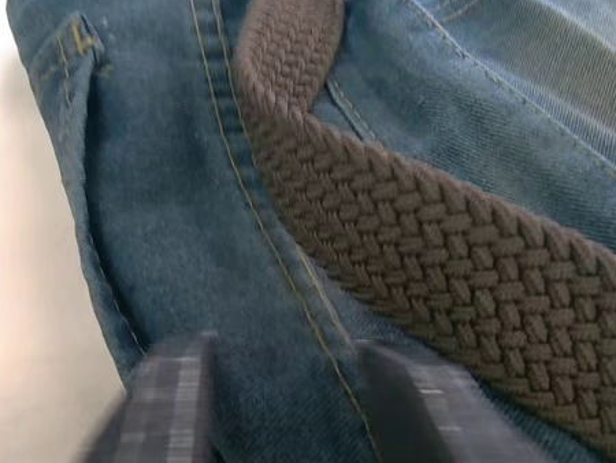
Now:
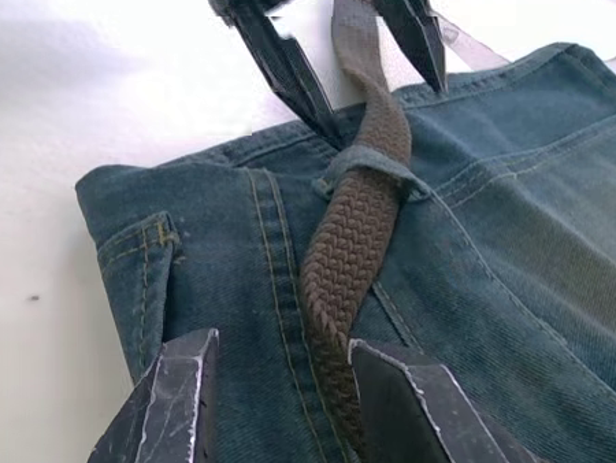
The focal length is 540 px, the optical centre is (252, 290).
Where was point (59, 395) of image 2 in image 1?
[8, 228]
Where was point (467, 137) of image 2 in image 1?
out of view
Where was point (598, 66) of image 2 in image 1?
out of view
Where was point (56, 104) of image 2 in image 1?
out of view
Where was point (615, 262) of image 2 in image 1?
out of view
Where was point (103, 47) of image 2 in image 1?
out of view
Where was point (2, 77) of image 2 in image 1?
out of view
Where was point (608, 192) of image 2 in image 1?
out of view
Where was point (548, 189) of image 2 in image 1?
out of view
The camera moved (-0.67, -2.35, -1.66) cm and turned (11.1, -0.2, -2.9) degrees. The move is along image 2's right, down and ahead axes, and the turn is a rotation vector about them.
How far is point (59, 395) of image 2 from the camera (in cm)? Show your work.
Match in image 1: (8, 228)
Lens distortion: small
Corrected for the turn = (8, 228) rotated by (-11.1, 0.2, 2.9) degrees = (12, 321)
Parallax in y = 321 - 395 = -74 px
Pixels from centre = 321 - 290 = 31 px
Depth = (focal length * move down - pixels from centre * move ahead) / parallax = (540 * (-2.35) - 31 * (-1.66)) / (-74) = (-1269 - (-51.46)) / (-74) = -1217.54 / (-74) = 16.5 cm
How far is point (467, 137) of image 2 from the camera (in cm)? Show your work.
Match in image 1: out of view, so can't triangulate
Estimated depth: about 27.3 cm
